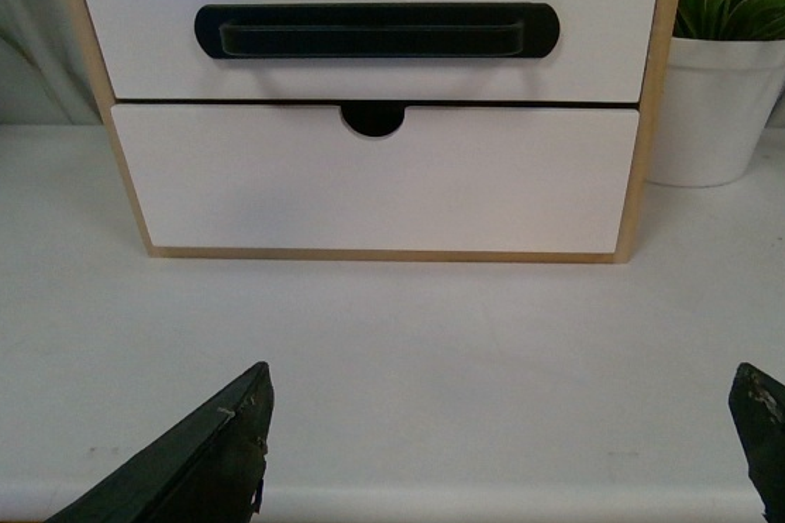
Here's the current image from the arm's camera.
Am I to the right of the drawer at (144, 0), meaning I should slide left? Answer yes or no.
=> Yes.
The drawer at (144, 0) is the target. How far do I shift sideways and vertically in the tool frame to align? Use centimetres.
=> The gripper should go 17.7 centimetres left and 3.5 centimetres up.
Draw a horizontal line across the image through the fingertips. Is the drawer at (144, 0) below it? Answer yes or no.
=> No.
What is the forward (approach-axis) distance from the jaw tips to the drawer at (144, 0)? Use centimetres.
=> 26.3 centimetres ahead.
